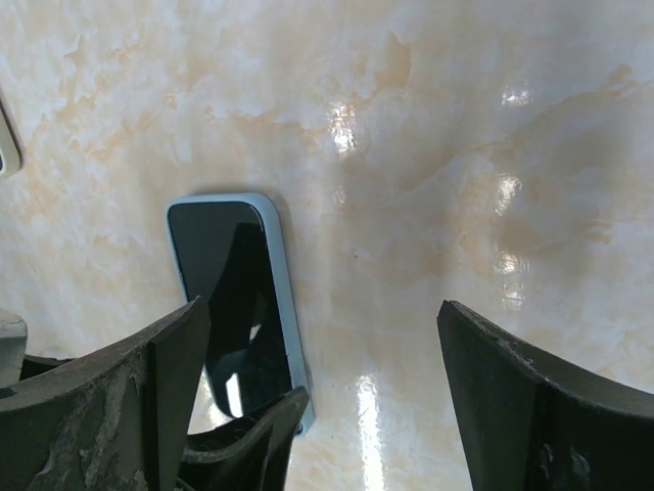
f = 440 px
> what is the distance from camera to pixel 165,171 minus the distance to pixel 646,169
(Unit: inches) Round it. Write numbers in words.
five inches
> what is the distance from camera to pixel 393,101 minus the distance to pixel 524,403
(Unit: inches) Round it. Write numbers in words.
four inches
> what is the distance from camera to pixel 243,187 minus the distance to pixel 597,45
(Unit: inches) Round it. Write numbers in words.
four inches
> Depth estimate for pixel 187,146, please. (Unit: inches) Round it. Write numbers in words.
ten inches
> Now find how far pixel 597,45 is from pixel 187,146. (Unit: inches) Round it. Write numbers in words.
eight inches
